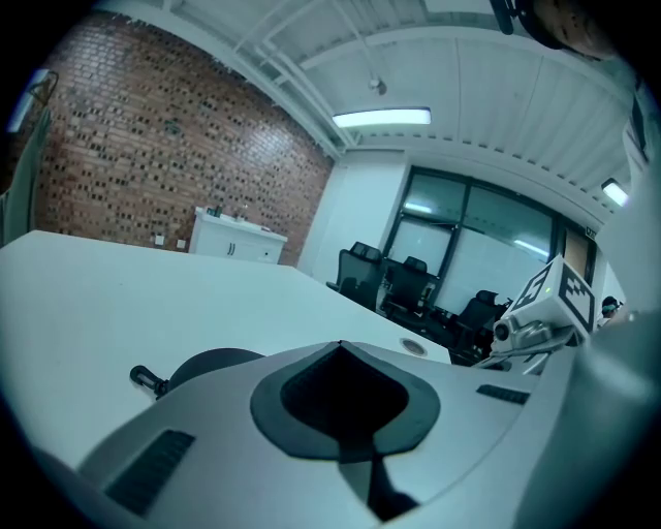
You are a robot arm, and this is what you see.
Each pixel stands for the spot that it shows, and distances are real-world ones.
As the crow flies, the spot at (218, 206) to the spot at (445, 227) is 2.92 metres.
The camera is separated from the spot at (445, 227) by 1.96 metres.
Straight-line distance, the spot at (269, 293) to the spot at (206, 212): 1.60 metres.
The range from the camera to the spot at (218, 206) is 1.44 metres.
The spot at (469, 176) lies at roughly 1.76 metres from the camera.
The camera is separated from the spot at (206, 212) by 1.26 metres.
